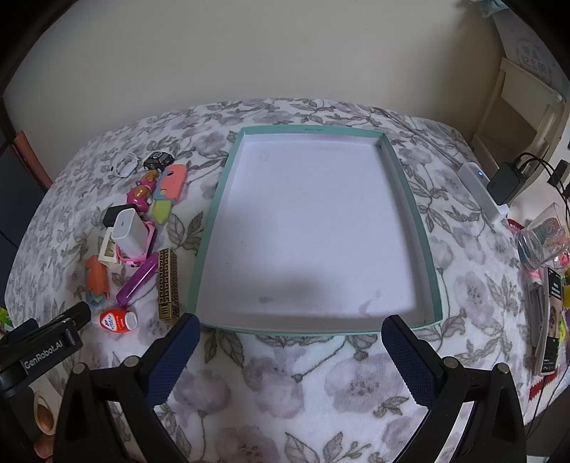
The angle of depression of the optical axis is 57 deg.
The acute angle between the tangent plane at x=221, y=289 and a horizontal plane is 0 deg.
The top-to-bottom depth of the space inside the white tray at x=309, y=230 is 22 mm.
